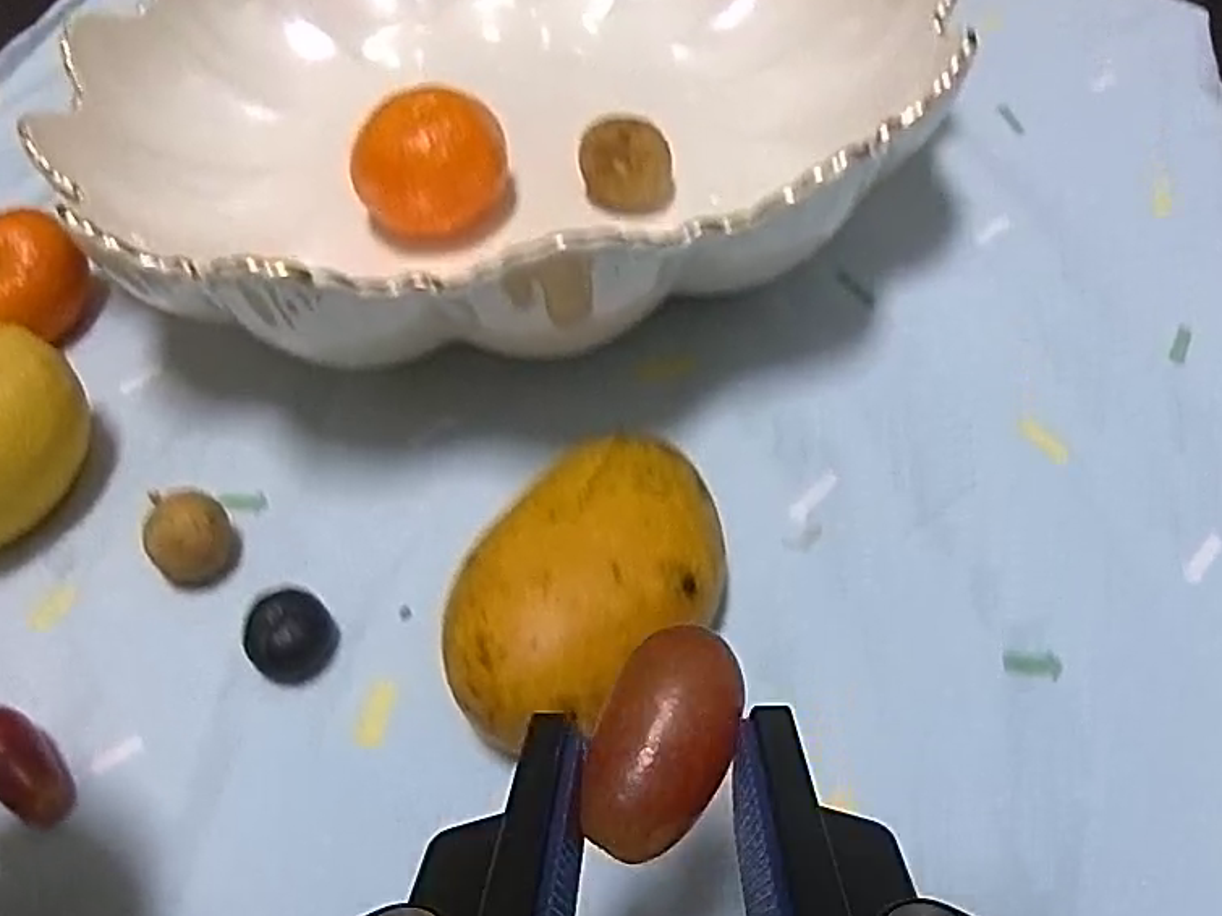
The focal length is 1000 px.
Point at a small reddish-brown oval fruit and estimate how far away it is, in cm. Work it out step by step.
Location: (662, 740)
Edge pixels: (611, 855), (713, 635)
Size in pixels = sqrt((713 - 611)**2 + (855 - 635)**2) = 242 px
Real size ~ 3.0 cm
Depth = focal length * real size / size in pixels = 1000 * 3.0 / 242 = 12.4 cm
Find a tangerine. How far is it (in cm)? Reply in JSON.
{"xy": [429, 156], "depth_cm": 26.0}
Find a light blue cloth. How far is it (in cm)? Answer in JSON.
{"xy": [1041, 419], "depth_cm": 23.8}
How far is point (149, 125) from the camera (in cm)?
28.6
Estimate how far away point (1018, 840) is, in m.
0.179
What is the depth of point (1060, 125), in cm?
31.1
